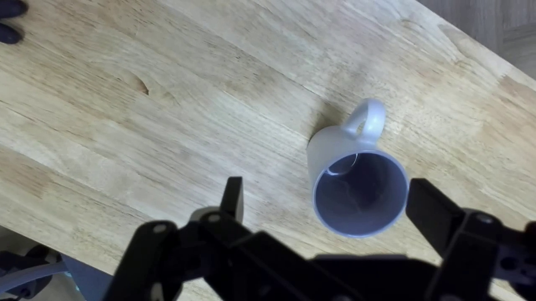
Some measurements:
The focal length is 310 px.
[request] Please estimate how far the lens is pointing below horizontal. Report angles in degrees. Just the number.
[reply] 72
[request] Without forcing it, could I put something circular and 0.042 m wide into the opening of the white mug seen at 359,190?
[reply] Yes.
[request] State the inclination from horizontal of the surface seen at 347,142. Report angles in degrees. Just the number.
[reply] 86
